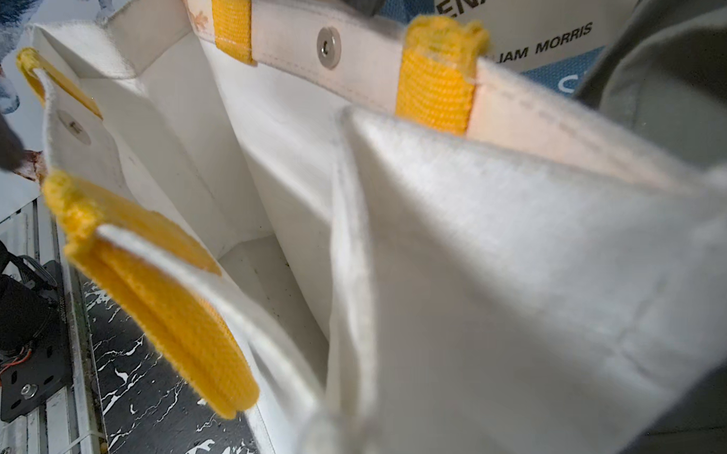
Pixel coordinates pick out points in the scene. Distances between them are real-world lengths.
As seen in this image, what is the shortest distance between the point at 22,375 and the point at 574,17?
555mm

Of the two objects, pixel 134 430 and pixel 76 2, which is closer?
pixel 134 430

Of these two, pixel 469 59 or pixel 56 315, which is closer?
pixel 469 59

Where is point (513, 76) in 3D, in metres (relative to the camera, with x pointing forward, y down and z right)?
(0.078, -0.029, 0.030)

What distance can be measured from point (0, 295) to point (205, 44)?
0.35 m

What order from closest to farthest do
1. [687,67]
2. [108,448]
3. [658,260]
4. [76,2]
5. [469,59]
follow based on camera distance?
[658,260] → [469,59] → [687,67] → [108,448] → [76,2]

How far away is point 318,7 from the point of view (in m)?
0.14

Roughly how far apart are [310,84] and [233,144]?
0.12 meters

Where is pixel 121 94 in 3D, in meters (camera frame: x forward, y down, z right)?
(0.202, -0.073, -0.144)

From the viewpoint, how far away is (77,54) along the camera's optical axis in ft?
0.61

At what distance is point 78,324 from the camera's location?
0.37 metres

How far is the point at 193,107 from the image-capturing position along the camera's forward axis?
0.752 feet

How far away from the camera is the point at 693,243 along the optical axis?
2.47 inches

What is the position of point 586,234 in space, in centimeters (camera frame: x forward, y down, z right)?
(7.0, 0.1, 4.1)

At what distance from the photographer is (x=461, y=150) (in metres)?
0.07

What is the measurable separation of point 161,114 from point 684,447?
348 mm

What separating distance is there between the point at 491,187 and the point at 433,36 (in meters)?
0.05

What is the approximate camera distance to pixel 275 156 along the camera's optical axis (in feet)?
0.70

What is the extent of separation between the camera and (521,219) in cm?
7.3

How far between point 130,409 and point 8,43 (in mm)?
521

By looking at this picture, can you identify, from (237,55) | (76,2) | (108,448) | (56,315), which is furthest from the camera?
(76,2)

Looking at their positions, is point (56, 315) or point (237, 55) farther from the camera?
point (56, 315)

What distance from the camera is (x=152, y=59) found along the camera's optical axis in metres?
0.21
